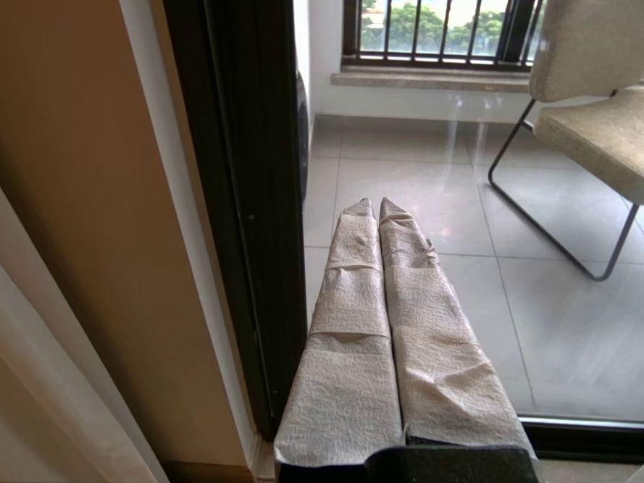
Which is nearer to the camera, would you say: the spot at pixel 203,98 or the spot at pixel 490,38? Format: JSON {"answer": "spot at pixel 203,98"}
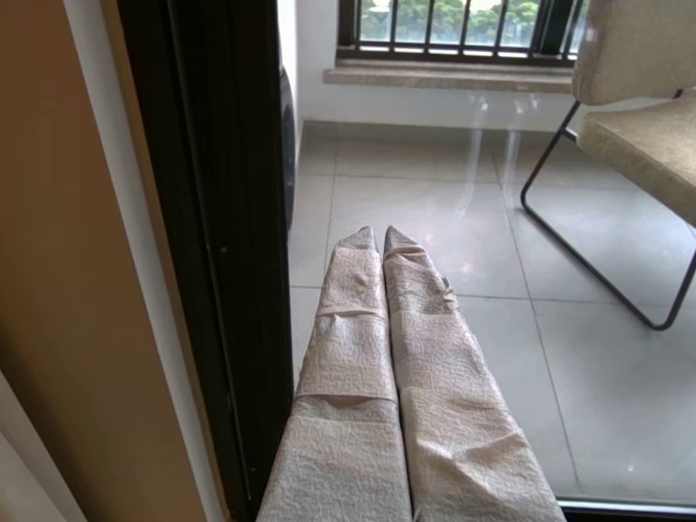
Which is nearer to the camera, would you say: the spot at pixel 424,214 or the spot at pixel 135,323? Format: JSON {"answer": "spot at pixel 135,323"}
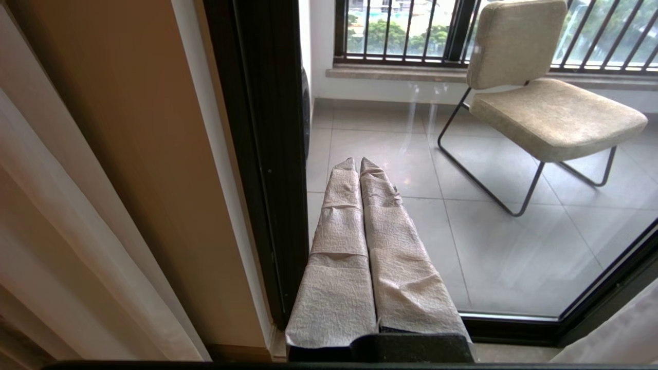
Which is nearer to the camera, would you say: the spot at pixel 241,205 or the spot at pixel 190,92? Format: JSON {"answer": "spot at pixel 190,92"}
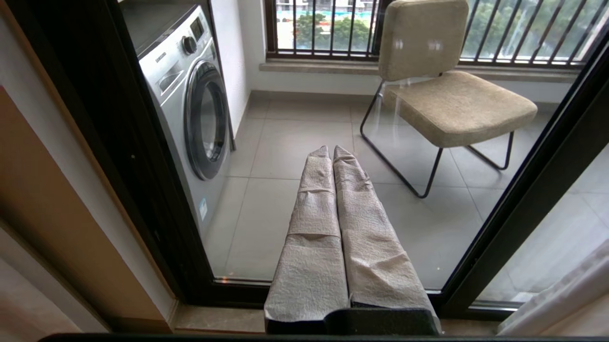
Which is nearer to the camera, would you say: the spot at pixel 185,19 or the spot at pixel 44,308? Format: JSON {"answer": "spot at pixel 44,308"}
